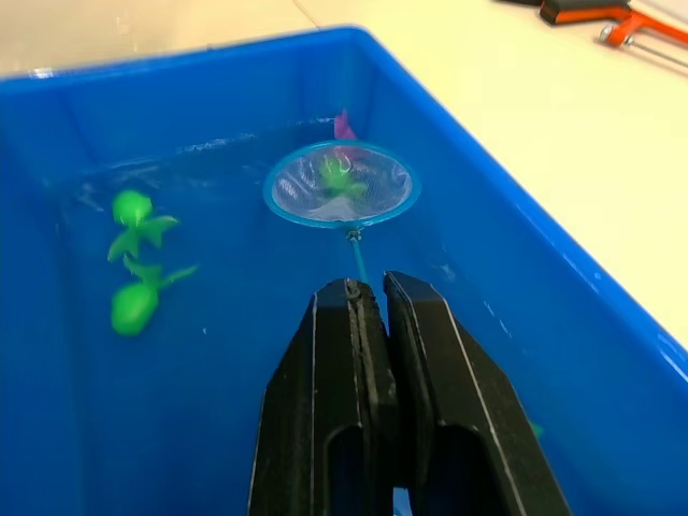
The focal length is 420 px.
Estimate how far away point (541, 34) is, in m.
0.436
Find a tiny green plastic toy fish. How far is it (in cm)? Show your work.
Position in the image: (132, 209)
Edges: (108, 260), (151, 204)
Apparent span = √((151 − 108)² + (260 − 204)²) = 71 px
Actual span ≈ 3.5 cm
Distance from the camera = focal length × actual span / apparent span = 420 × 3.5 / 71 = 20.7 cm
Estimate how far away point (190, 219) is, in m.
0.220
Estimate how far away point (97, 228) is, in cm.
21.5
